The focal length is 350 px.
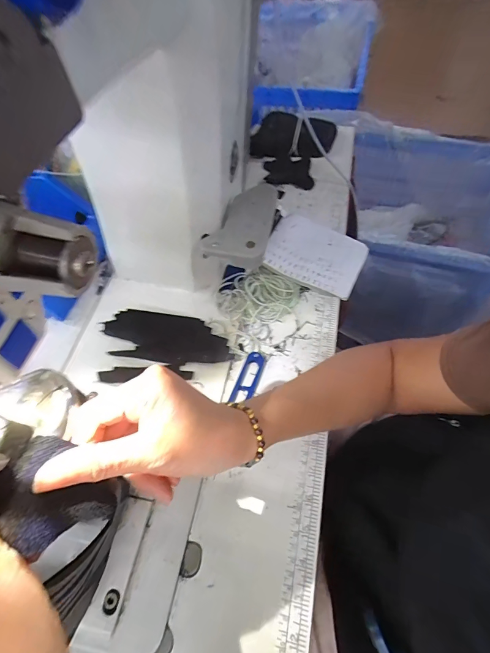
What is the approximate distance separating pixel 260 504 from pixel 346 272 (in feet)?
0.967

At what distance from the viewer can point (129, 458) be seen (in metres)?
0.193

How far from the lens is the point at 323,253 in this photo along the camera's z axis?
0.477m

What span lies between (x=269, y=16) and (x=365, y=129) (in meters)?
1.026

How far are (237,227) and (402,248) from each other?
45.0cm

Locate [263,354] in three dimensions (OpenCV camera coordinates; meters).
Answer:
(0.022, 0.033, 0.415)

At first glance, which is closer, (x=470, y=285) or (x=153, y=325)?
(x=153, y=325)

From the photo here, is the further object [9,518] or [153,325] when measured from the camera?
[153,325]

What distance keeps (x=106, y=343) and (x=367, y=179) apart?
2.795 ft

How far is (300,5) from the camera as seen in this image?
1599 mm

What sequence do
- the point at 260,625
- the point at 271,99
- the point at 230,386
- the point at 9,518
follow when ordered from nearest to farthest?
the point at 9,518 → the point at 260,625 → the point at 230,386 → the point at 271,99

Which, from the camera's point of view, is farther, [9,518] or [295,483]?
[295,483]

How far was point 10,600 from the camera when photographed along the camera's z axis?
0.139m

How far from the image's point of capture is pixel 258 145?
0.612m

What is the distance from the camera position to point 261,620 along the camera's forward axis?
0.290 metres

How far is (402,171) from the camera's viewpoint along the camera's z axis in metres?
0.922

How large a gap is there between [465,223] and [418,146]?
223 millimetres

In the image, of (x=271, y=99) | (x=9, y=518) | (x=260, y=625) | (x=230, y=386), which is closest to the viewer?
(x=9, y=518)

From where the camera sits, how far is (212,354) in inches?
15.92

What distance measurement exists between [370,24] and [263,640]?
1992 millimetres

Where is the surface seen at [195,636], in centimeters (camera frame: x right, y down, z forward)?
(-4.0, 25.1, 28.7)

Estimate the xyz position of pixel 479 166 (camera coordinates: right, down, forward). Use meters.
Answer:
(0.519, -0.354, 0.785)

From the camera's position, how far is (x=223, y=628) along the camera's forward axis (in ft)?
0.946
